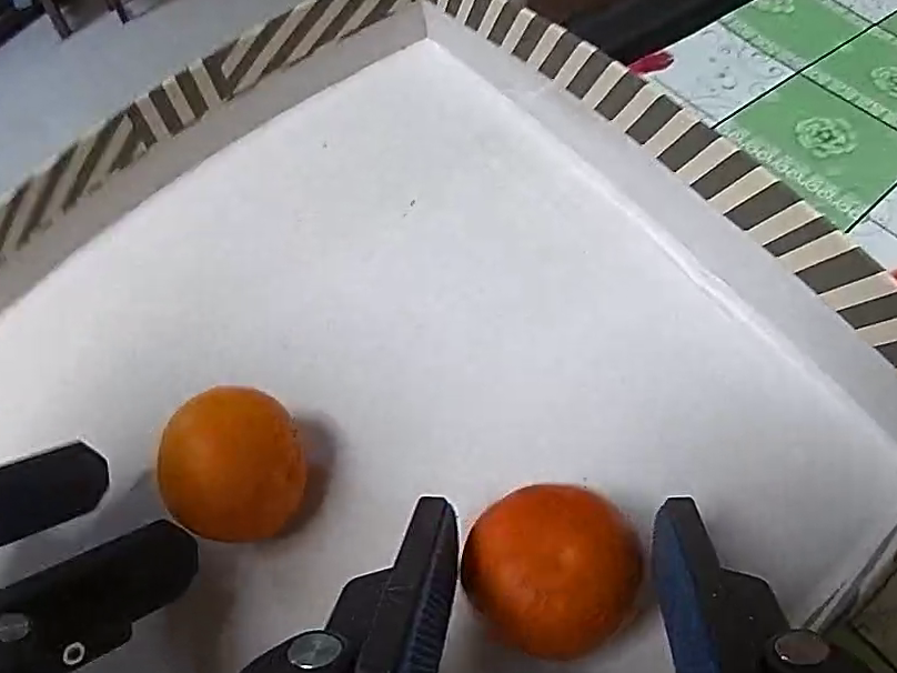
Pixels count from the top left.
[request] To have a horizontal scan of the image reach the darker orange at <553, 570> only after the lighter orange at <231, 464>, should it begin at the right or left edge?
[reply] left
[request] Which has fewer pixel columns between it and the image's left edge: the lighter orange at <231, 464> or the darker orange at <553, 570>?
[reply] the lighter orange
[request] If the photo were a map with north at the top, would the darker orange at <553, 570> be south of the lighter orange at <231, 464>?
[reply] yes
